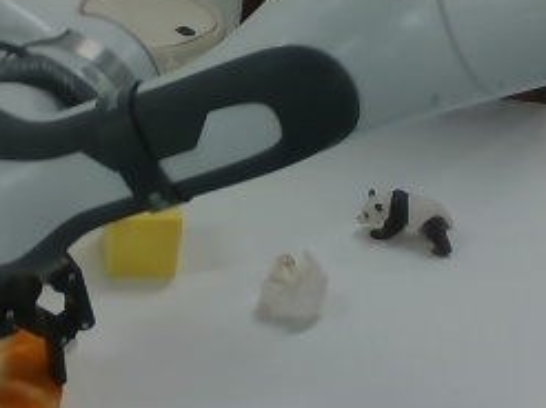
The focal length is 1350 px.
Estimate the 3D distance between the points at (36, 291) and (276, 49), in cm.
36.6
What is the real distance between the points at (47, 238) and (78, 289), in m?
0.25
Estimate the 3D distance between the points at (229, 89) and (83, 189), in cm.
9.8
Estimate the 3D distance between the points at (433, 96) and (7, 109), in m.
0.22
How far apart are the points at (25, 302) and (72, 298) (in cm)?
3.5
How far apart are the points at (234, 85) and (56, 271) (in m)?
0.34
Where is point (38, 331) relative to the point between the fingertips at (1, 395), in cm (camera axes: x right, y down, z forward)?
3.0, -5.2, -3.7
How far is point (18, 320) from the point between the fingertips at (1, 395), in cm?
8.4
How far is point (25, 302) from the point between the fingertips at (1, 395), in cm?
9.1
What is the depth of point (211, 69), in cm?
64.8
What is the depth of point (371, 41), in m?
0.63
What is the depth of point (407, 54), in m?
0.63
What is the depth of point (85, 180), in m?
0.68
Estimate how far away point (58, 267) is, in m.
0.95
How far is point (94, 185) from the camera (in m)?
0.68
